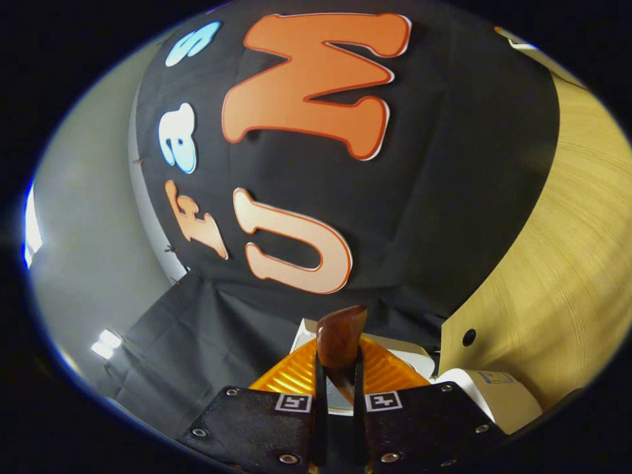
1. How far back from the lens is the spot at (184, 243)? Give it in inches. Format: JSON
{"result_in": 33.4}
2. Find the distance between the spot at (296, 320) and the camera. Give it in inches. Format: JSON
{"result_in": 30.3}
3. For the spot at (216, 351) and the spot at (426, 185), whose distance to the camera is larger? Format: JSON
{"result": "spot at (216, 351)"}
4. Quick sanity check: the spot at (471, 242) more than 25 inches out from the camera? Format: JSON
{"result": false}
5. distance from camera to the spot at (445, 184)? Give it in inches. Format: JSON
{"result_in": 11.7}
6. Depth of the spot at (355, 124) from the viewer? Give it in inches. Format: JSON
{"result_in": 10.8}
